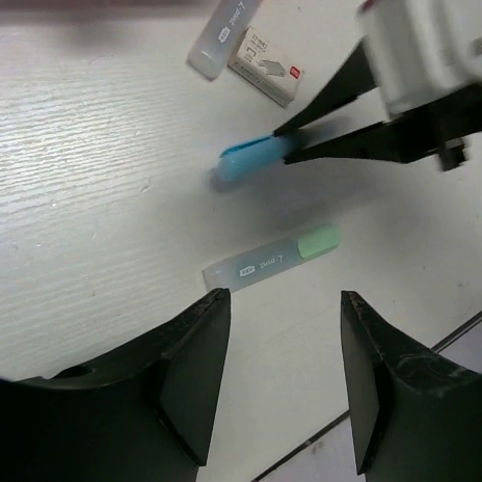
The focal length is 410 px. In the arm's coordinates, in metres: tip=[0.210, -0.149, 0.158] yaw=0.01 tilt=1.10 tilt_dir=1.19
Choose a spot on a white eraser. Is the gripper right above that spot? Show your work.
White eraser: at (259, 61)
Spot straight below the gripper: (160, 293)
Error right in the image ≈ 0.059 m
Error up in the image ≈ 0.168 m
Image right, in the arm's axes = (cos(yaw), sin(yaw)) = (cos(0.01), sin(0.01)) = (1.000, 0.010)
Image up, in the arm's axes = (-sin(yaw), cos(yaw)) = (-0.010, 1.000)
Move = error right * image right + error up * image up = 0.059 * (1.000, 0.010) + 0.168 * (-0.010, 1.000) = (0.057, 0.169) m
New position = tip + move = (0.210, -0.149) + (0.057, 0.169) = (0.267, 0.020) m
Length of the move = sqrt(0.057^2 + 0.169^2) = 0.178 m
Lined up (within 0.02 m)? 0.178 >= 0.02, so no
